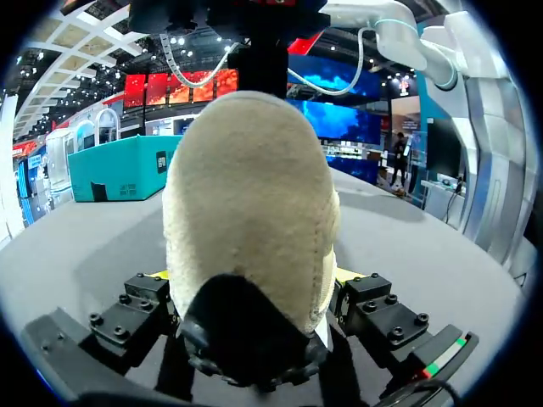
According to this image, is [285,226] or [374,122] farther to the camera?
[374,122]

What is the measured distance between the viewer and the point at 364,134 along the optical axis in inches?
102.18

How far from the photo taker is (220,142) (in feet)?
0.20

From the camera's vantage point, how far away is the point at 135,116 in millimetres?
3917

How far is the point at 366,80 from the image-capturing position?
243.8 centimetres

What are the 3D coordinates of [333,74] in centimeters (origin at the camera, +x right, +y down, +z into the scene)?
(110.8, -213.3, 225.5)

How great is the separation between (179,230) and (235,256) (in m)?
0.02

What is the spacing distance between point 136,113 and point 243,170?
613.7 cm

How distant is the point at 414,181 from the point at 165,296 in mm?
3025

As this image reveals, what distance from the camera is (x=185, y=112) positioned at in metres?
4.31

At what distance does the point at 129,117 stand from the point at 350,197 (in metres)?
6.21

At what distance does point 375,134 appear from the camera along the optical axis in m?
2.64

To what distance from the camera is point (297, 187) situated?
0.207ft

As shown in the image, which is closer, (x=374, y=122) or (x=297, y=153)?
(x=297, y=153)

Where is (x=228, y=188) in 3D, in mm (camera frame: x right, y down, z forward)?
(-13, -5, 61)

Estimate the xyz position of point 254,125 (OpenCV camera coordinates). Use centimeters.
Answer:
(-0.4, -2.8, 6.1)

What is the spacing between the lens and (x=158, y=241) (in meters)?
0.19

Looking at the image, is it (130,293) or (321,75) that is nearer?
(130,293)

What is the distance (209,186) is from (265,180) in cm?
2.0

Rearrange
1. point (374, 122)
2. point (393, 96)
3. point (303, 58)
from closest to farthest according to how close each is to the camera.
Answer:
point (303, 58) → point (374, 122) → point (393, 96)

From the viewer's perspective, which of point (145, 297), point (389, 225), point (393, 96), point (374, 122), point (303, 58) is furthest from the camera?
point (393, 96)

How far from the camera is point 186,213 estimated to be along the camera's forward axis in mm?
60

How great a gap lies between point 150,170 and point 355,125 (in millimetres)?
3048
